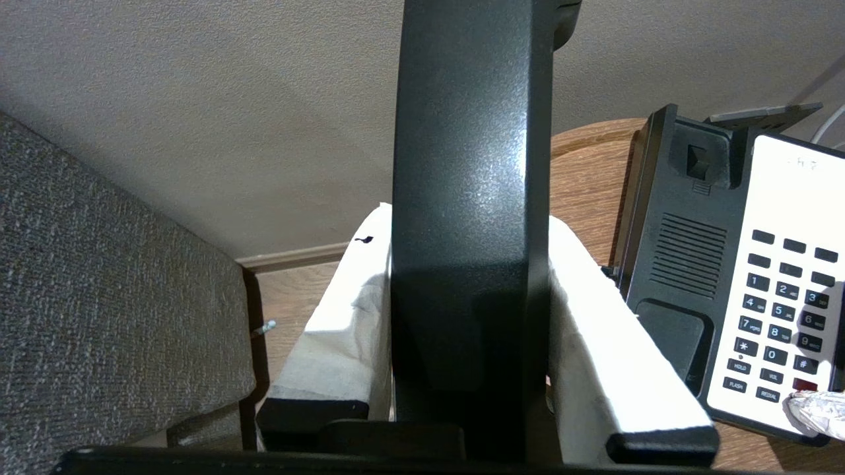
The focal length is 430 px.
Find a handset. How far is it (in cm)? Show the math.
Pixel: (473, 197)
Edges: (394, 218), (547, 232)
Size in pixels = √((547 − 394)² + (232 − 218)²) = 154 px
True size ≈ 3.3 cm
Depth = focal length × true size / size in pixels = 430 × 3.3 / 154 = 9.2 cm
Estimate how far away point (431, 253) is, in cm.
9.2
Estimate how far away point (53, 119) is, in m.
0.377
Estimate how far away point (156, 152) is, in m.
0.455
